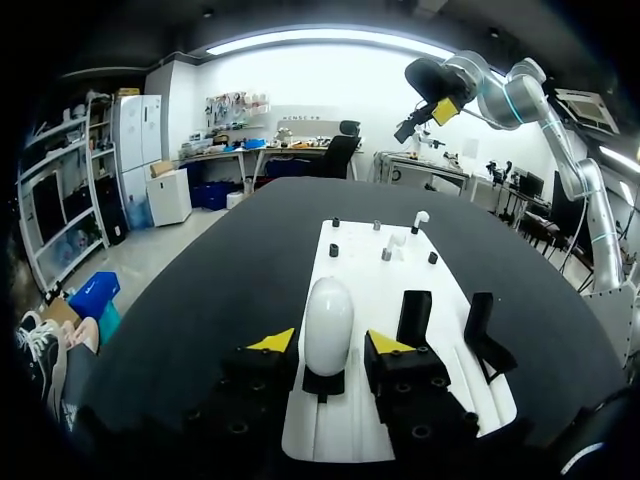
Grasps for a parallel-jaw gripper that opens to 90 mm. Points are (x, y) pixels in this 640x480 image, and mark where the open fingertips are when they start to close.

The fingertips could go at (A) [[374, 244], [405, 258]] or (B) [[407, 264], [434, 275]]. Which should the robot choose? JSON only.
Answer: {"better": "A", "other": "misses"}

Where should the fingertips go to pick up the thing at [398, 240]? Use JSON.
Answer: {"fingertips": [[382, 241], [403, 249]]}

